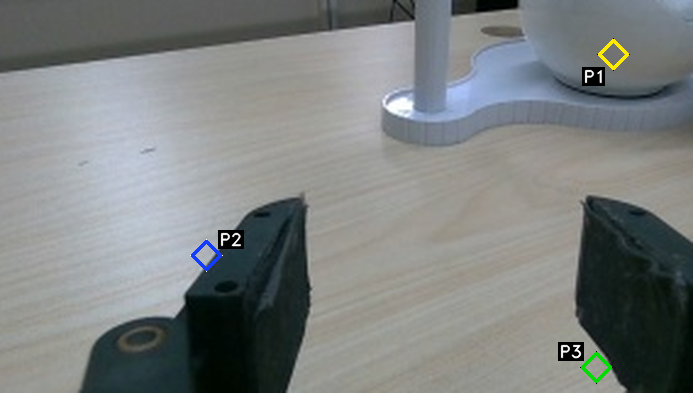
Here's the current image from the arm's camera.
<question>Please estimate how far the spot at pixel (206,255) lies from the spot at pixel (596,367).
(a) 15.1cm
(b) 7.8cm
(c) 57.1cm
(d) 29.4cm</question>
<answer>a</answer>
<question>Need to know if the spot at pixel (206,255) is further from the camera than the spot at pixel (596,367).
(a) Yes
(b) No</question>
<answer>a</answer>
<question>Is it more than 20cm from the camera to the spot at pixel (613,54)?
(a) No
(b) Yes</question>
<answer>b</answer>
